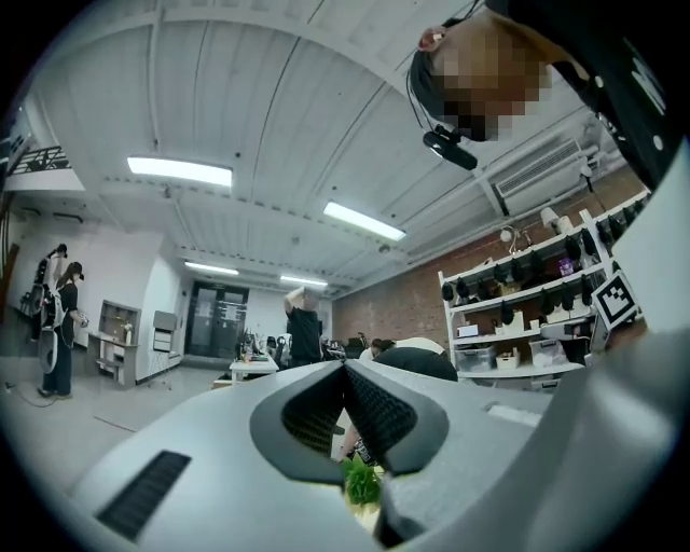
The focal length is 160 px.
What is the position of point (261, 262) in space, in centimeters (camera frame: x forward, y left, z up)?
(406.1, 220.2, 44.2)

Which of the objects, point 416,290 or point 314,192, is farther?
point 416,290

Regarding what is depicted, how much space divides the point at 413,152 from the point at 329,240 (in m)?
2.126

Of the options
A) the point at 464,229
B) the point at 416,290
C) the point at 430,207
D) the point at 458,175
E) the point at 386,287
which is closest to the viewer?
the point at 458,175

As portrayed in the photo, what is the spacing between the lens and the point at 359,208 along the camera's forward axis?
7.604 ft

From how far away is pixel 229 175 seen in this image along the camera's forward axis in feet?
3.882

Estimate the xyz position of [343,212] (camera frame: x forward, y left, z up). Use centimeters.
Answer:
(184.4, 0.9, 78.3)

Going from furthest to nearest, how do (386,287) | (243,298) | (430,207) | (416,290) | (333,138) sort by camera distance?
(243,298) → (386,287) → (416,290) → (430,207) → (333,138)

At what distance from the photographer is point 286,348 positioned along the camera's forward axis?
12.168ft

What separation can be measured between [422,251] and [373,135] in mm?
2618

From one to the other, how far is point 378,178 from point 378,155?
0.312 metres

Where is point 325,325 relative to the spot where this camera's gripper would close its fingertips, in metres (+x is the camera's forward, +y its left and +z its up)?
(6.037, 0.746, -1.730)

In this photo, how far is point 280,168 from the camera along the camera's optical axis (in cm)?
162.1

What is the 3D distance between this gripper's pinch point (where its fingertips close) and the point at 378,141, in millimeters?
1952

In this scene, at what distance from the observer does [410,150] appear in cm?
141.8

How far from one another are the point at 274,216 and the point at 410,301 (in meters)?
3.152

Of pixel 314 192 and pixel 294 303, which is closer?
pixel 294 303

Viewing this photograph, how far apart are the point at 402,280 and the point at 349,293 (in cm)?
233.2

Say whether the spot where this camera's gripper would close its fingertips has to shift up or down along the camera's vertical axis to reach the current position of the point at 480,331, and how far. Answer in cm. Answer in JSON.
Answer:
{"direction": "down", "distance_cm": 75.7}

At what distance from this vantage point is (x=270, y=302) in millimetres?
5452

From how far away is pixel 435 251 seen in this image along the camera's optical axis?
3032mm

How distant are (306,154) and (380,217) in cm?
146.0

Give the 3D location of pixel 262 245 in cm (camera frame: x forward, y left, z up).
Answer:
(326.4, 175.8, 73.0)

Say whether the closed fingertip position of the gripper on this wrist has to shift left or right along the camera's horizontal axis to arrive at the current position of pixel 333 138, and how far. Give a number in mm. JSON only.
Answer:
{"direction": "left", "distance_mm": 112}

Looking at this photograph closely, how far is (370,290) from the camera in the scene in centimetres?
474.7

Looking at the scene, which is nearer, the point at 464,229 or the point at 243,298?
the point at 464,229

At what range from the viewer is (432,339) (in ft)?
9.349
